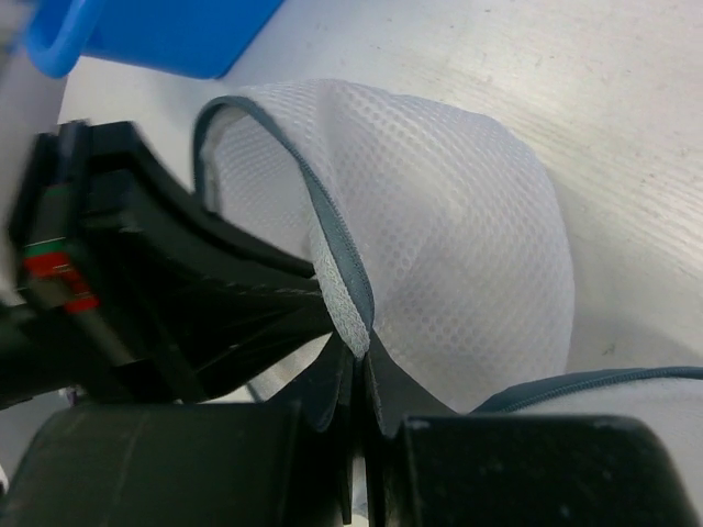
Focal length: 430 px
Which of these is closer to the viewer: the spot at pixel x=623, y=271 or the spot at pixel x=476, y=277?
Closer: the spot at pixel x=476, y=277
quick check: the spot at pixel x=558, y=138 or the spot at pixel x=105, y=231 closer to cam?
The spot at pixel x=105, y=231 is closer to the camera.
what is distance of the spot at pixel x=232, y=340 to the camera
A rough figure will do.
About 7 inches from the camera.
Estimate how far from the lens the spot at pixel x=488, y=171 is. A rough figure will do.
That's 6 inches.
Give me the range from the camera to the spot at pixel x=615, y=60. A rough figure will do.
Somewhere near 8 inches.
